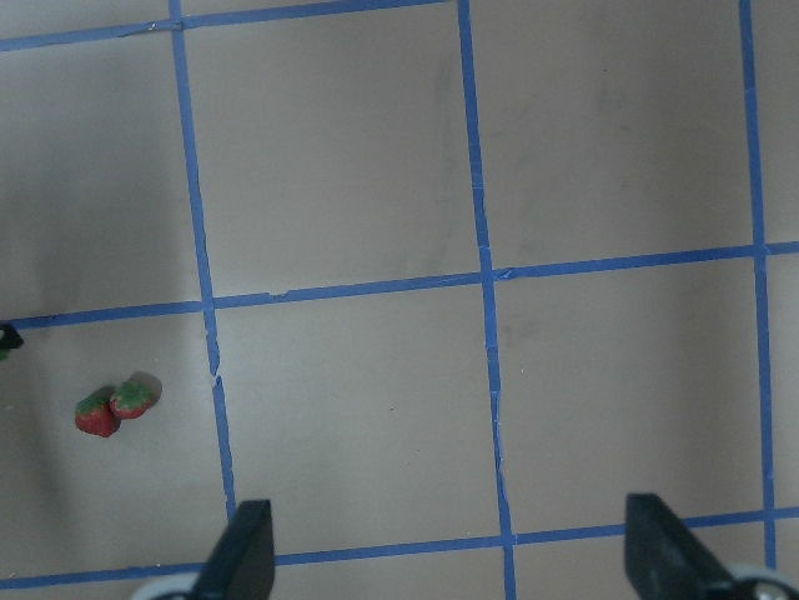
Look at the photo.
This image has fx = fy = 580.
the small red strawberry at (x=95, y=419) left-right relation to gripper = Left.
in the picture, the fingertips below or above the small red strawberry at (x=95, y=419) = Below.
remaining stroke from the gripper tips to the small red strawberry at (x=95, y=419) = 318 millimetres.
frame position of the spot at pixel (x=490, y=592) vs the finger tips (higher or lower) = Lower.
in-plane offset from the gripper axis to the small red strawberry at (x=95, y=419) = Left 273 millimetres, then down 75 millimetres.
